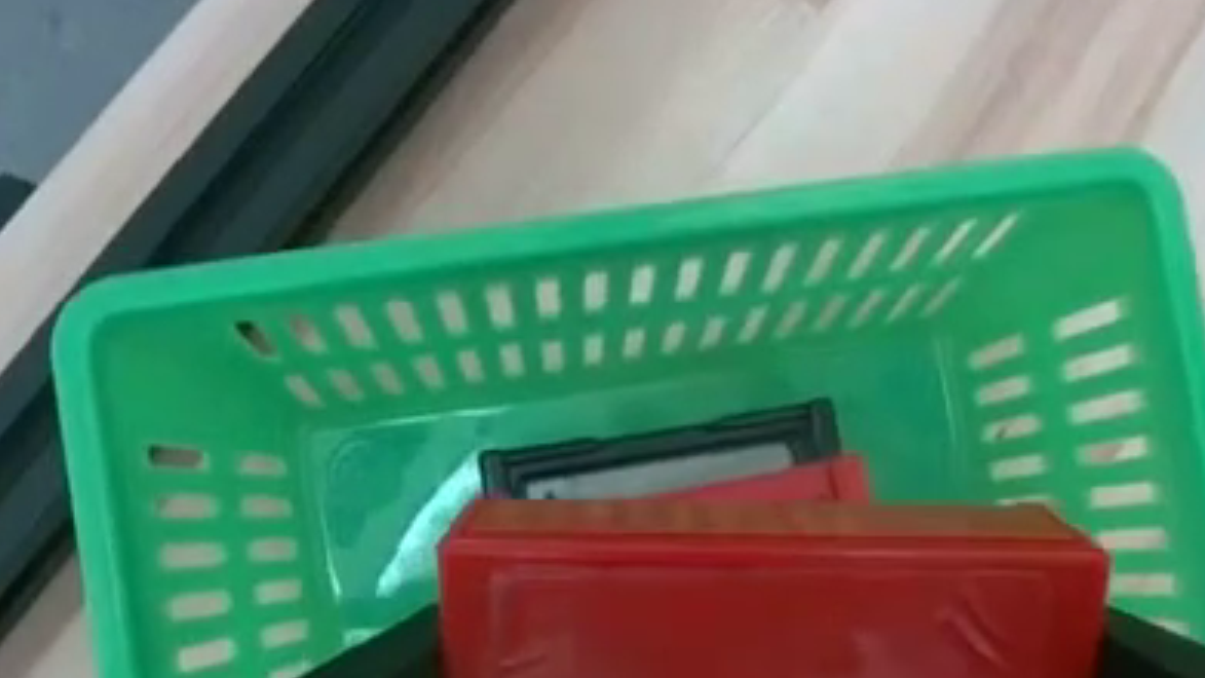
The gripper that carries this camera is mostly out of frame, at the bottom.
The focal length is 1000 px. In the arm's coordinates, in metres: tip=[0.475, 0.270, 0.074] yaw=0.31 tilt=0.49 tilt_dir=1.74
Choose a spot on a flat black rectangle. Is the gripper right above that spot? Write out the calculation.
Flat black rectangle: pixel (657, 469)
Where the gripper would land: (770, 645)
Error right in the image ≈ -0.009 m
Error up in the image ≈ 0.028 m
Image right, in the arm's axes = (cos(yaw), sin(yaw)) = (cos(0.31), sin(0.31)) = (0.952, 0.305)
Image up, in the arm's axes = (-sin(yaw), cos(yaw)) = (-0.305, 0.952)
Move = error right × image right + error up × image up = -0.009 × (0.952, 0.305) + 0.028 × (-0.305, 0.952) = (-0.017, 0.024) m
Target = tip + move = (0.475, 0.270) + (-0.017, 0.024) = (0.458, 0.294) m
Length of the move = √((-0.017)² + 0.024²) = 0.029 m
Lined up (within 0.02 m)? 0.029 ≥ 0.02, so no
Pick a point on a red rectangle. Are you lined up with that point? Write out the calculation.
Red rectangle: pixel (762, 676)
Where the gripper would land: (770, 645)
Error right in the image ≈ -0.003 m
Error up in the image ≈ -0.002 m
Image right, in the arm's axes = (cos(yaw), sin(yaw)) = (cos(0.31), sin(0.31)) = (0.952, 0.305)
Image up, in the arm's axes = (-sin(yaw), cos(yaw)) = (-0.305, 0.952)
Move = error right × image right + error up × image up = -0.003 × (0.952, 0.305) + (-0.002) × (-0.305, 0.952) = (-0.002, -0.003) m
Target = tip + move = (0.475, 0.270) + (-0.002, -0.003) = (0.473, 0.267) m
Length of the move = √((-0.002)² + (-0.003)²) = 0.004 m
Lined up (within 0.02 m)? 0.004 < 0.02, so yes
